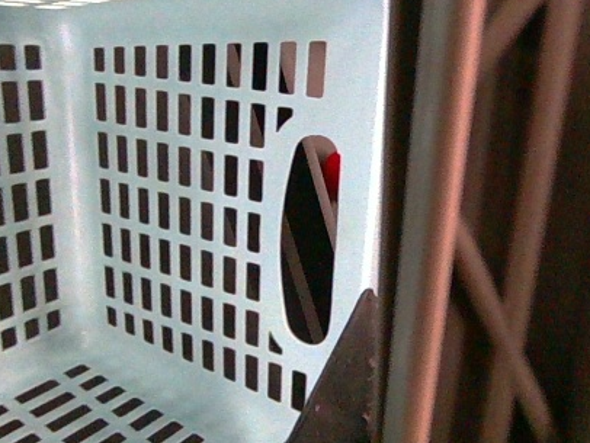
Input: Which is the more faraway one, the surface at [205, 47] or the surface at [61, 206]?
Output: the surface at [61, 206]
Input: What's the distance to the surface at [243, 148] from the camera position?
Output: 0.295 m
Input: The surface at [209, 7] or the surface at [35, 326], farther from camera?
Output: the surface at [35, 326]
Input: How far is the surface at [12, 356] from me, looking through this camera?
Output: 0.359 m
